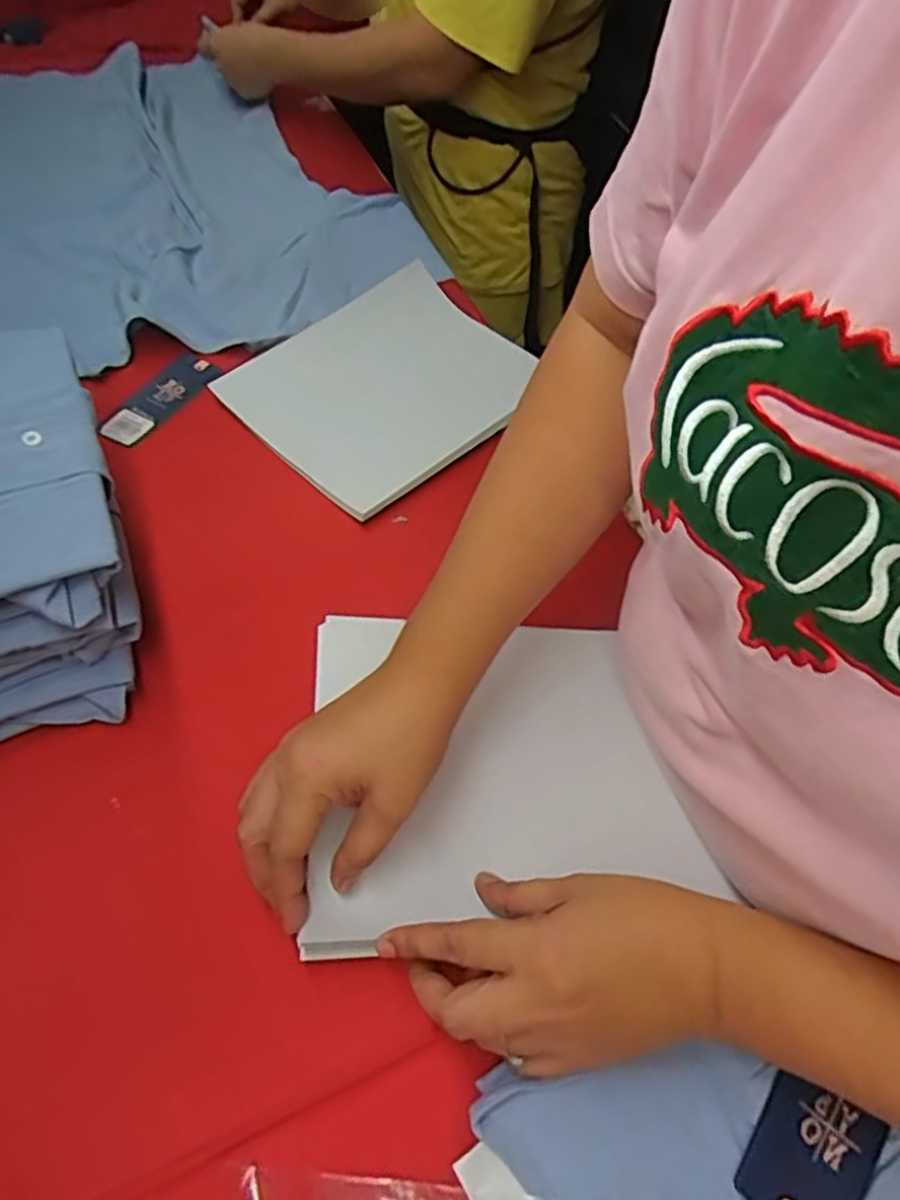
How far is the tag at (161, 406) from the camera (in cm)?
64.9
